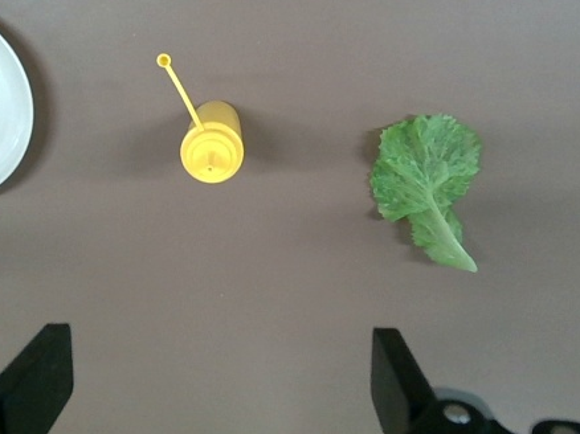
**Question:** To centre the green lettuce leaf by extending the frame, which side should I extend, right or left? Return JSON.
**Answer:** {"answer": "right"}

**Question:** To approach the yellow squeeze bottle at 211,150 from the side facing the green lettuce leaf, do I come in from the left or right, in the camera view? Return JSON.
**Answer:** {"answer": "right"}

